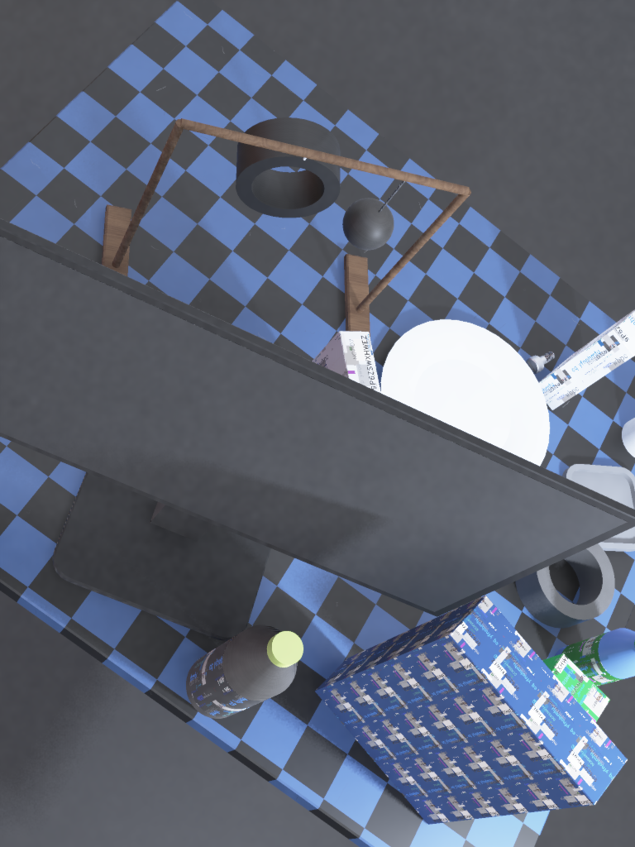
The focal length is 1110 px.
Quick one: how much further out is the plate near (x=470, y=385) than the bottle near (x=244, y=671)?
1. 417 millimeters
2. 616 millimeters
1
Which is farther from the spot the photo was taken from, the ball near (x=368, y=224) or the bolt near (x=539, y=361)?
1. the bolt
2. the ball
1
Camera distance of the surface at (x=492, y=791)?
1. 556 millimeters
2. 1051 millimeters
2
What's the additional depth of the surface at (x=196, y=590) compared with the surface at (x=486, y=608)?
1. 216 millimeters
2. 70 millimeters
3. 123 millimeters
1
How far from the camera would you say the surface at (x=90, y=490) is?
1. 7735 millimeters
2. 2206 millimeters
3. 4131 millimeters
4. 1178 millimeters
4
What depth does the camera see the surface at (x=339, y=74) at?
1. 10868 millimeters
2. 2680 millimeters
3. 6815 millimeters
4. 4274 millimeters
2
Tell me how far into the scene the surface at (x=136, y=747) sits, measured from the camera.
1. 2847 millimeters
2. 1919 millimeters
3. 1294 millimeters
2
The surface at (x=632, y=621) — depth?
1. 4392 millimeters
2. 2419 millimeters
2
